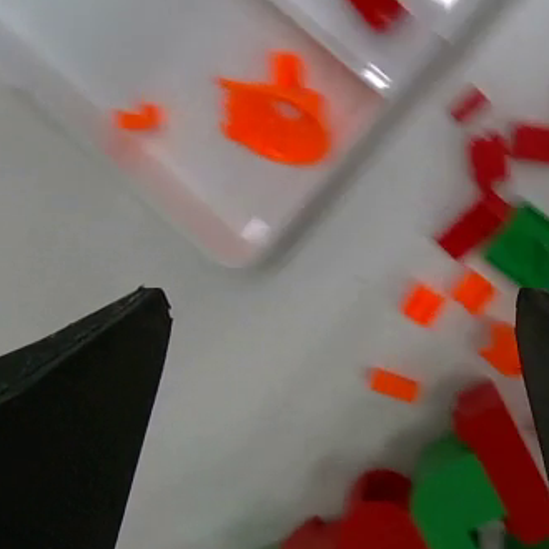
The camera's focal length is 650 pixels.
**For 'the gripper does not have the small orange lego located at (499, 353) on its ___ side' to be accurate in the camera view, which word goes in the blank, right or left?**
left

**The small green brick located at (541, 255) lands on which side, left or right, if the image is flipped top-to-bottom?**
right

